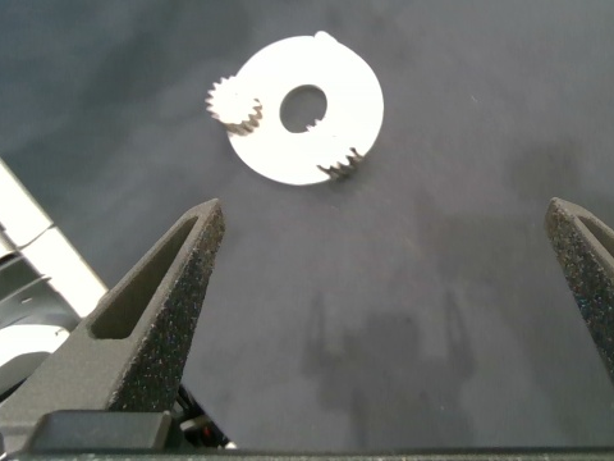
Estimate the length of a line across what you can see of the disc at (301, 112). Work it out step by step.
True size ≈ 13.5 cm
Opposite edges: (248, 165), (357, 57)
Apparent size = √((357 − 248)² + (165 − 57)²) = 153 px
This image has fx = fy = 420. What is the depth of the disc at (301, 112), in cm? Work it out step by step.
Distance = focal length × true size / apparent size = 420 × 13.5 / 153 = 37.1 cm
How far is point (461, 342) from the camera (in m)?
0.321
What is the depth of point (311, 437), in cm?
32.4
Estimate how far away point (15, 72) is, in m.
0.424
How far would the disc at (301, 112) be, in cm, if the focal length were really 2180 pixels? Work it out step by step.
Distance = focal length × true size / apparent size = 2180 × 13.5 / 153 = 192.4 cm
